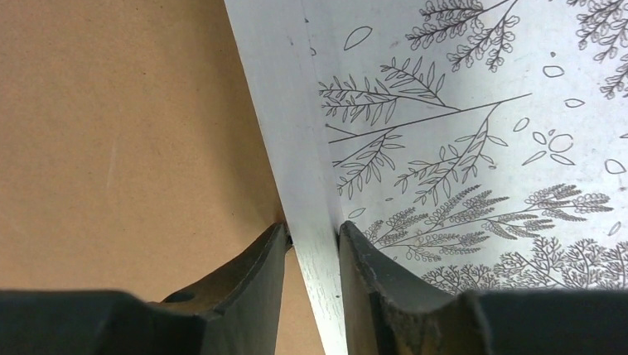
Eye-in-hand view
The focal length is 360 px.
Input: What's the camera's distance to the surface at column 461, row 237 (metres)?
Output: 0.165
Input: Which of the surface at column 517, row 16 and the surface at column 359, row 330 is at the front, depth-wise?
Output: surface at column 359, row 330
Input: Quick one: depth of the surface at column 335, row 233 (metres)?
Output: 0.159
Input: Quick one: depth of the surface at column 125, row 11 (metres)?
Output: 0.129
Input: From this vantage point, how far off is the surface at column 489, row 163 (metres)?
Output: 0.145
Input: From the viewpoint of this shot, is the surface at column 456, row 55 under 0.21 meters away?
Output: Yes.
